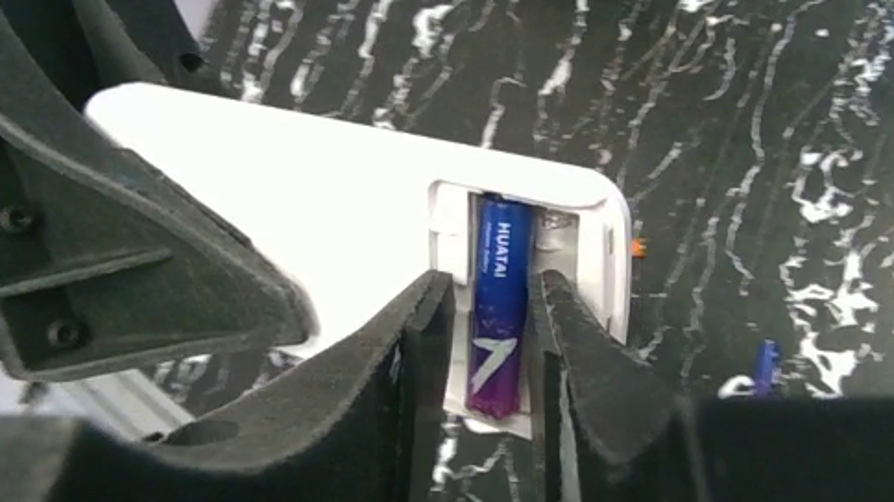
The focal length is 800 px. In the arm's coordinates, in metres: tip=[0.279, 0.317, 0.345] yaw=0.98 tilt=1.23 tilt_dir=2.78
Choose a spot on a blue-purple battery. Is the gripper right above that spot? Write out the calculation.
Blue-purple battery: pixel (501, 213)
Spot straight below the gripper: (480, 287)
Error right in the image ≈ 0.009 m
Error up in the image ≈ 0.012 m
Image right, in the arm's axes = (cos(yaw), sin(yaw)) = (cos(0.98), sin(0.98)) = (0.557, 0.830)
Image up, in the arm's axes = (-sin(yaw), cos(yaw)) = (-0.830, 0.557)
Move = error right · image right + error up · image up = 0.009 · (0.557, 0.830) + 0.012 · (-0.830, 0.557) = (-0.005, 0.014) m
Target = tip + move = (0.279, 0.317) + (-0.005, 0.014) = (0.274, 0.331) m
Distance to move = √((-0.005)² + 0.014²) = 0.015 m
Lined up (within 0.02 m)? 0.015 < 0.02, so yes
